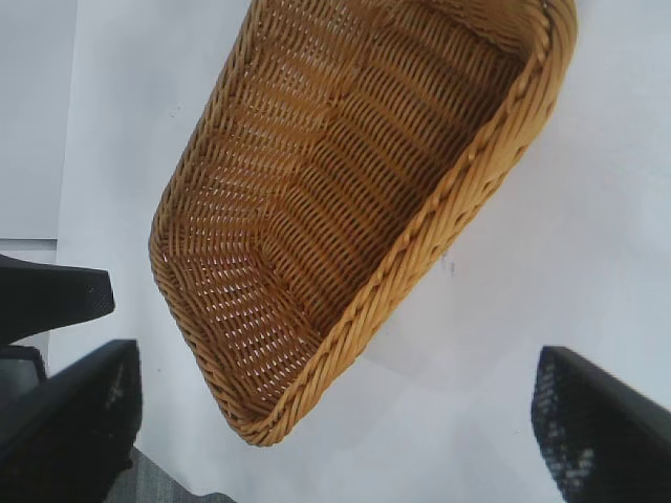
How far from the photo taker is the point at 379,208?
13.83 inches

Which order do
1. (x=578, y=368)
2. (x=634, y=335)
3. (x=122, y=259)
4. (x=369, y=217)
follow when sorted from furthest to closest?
(x=122, y=259) > (x=369, y=217) > (x=634, y=335) > (x=578, y=368)

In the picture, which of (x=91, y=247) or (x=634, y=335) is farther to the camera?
(x=91, y=247)

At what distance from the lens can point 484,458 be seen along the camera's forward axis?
0.298 meters

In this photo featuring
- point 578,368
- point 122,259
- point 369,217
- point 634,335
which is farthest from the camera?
point 122,259

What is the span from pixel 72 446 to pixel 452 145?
0.270m

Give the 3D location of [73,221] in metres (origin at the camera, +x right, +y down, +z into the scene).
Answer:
(-0.320, -0.022, 0.654)

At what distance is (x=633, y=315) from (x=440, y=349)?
0.105m

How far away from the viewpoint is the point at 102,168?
61.2 centimetres

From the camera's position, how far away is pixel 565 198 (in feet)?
0.910

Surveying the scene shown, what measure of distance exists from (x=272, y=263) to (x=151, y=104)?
0.248 metres

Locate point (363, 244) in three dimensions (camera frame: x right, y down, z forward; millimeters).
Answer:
(16, 3, 358)

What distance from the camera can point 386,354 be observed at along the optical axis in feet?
1.139

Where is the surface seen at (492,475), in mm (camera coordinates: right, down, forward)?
(84, 129, 297)

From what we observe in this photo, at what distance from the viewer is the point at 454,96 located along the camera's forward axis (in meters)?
0.319

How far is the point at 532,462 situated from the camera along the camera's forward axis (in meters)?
0.281

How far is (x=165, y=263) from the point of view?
1.227 ft

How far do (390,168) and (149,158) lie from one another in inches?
11.99

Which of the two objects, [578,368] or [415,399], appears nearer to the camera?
[578,368]

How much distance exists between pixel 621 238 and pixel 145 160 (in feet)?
1.482

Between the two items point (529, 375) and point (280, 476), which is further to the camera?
point (280, 476)

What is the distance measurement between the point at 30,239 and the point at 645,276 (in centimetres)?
71.6

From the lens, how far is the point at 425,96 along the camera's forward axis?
0.333m
